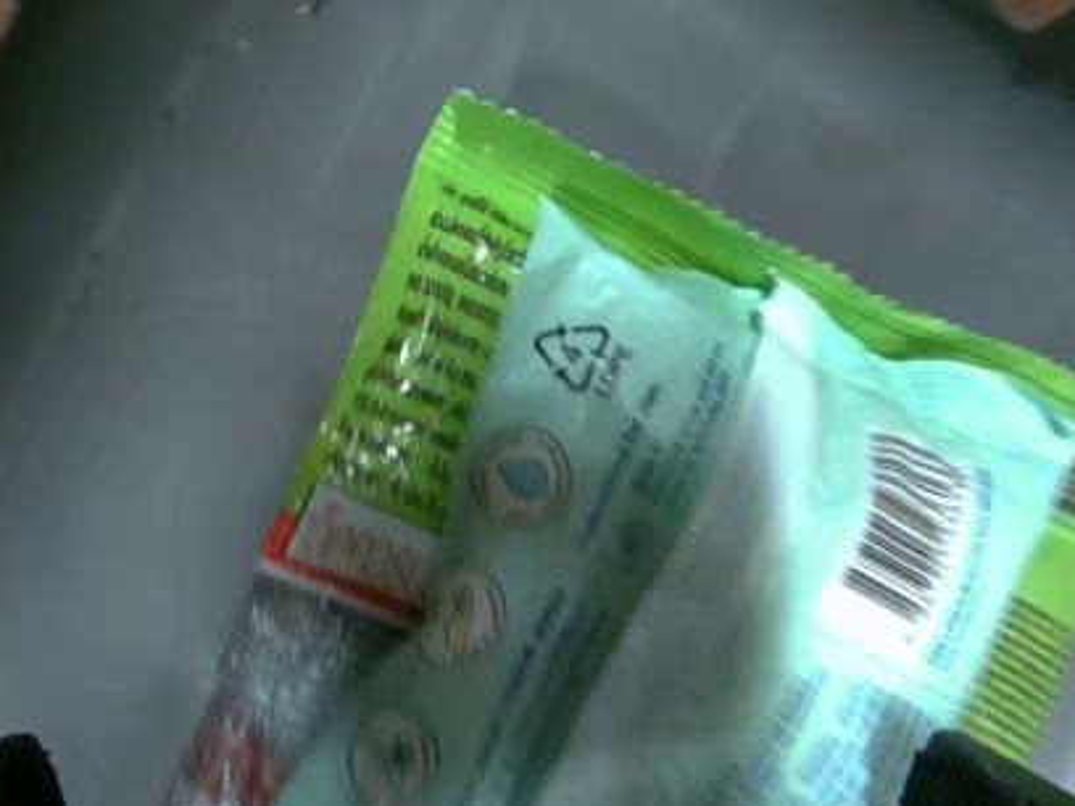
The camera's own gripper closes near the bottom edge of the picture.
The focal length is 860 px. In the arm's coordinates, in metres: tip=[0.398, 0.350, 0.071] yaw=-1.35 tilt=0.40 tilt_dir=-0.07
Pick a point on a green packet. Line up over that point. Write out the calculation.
Green packet: at (354, 538)
Going straight down, the gripper lands at: (466, 731)
Error right in the picture: about -0.015 m
Error up in the picture: about 0.022 m
Picture right, in the arm's axes = (cos(yaw), sin(yaw)) = (cos(-1.35), sin(-1.35)) = (0.219, -0.976)
Picture up, in the arm's axes = (-sin(yaw), cos(yaw)) = (0.976, 0.219)
Move = error right * picture right + error up * picture up = -0.015 * (0.219, -0.976) + 0.022 * (0.976, 0.219) = (0.018, 0.019) m
New position = tip + move = (0.398, 0.350) + (0.018, 0.019) = (0.416, 0.369) m
Distance to move = sqrt(0.018^2 + 0.019^2) = 0.026 m
Lined up before the move (within 0.02 m)? 0.026 >= 0.02, so no
